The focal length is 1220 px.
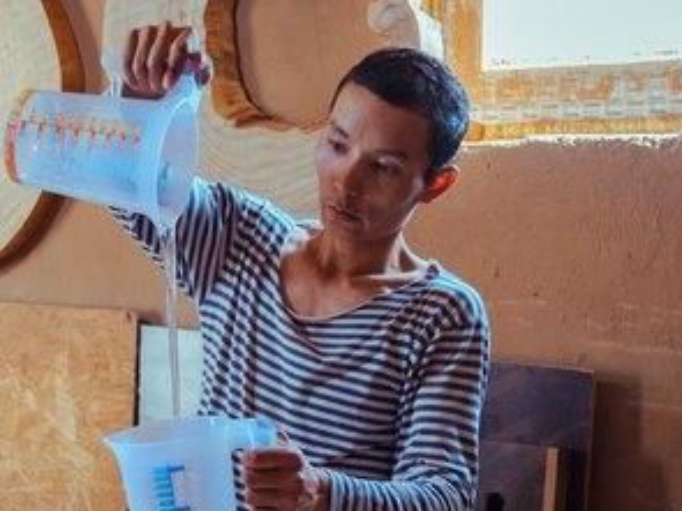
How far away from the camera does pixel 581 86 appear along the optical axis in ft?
8.13

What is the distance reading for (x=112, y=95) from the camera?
160cm

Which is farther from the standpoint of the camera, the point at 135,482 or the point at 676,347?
the point at 676,347

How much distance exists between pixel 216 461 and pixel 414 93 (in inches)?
22.8

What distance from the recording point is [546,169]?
2375 millimetres

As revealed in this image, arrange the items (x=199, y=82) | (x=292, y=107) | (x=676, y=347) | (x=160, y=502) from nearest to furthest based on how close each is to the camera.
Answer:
1. (x=160, y=502)
2. (x=199, y=82)
3. (x=676, y=347)
4. (x=292, y=107)

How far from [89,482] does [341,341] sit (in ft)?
4.46

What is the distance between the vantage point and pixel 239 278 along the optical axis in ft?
5.75

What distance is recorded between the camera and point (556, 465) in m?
2.21

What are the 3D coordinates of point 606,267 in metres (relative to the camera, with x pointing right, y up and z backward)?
(0.50, -0.02, -2.32)

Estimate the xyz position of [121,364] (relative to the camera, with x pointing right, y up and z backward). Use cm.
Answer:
(-51, -25, -278)

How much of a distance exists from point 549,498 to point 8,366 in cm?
142

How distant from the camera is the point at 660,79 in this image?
2410 millimetres

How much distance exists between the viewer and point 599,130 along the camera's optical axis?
2.46 m

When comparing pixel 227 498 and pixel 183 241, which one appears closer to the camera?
pixel 227 498

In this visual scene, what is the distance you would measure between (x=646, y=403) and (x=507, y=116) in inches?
25.9

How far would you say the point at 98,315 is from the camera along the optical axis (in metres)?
2.83

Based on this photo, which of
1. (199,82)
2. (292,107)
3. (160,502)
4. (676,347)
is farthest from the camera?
(292,107)

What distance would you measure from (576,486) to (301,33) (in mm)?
1119

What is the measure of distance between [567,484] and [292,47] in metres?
1.10

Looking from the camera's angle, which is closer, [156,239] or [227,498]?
[227,498]

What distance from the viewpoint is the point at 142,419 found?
108 inches

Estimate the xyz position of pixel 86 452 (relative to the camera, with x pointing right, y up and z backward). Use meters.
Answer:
(-0.60, -0.46, -2.80)
